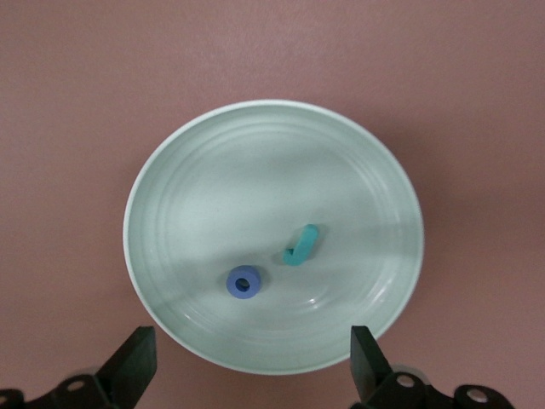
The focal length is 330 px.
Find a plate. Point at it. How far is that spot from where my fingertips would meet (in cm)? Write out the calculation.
Where the fingertips would meet: at (254, 333), depth ≈ 16.4 cm
Plate: at (226, 196), depth ≈ 22.7 cm
Ahead = object depth - fingertip depth = 22.7 - 16.4 = 6.3 cm
Right of the fingertips ≈ -2.3 cm
Down from the fingertips ≈ -7.0 cm
Distance = √(ahead² + right² + down²) = √(6.3² + (-2.3)² + (-7.0)²) = 9.7 cm
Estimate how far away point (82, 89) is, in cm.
21.2
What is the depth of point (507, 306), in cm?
25.7
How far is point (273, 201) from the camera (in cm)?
22.8
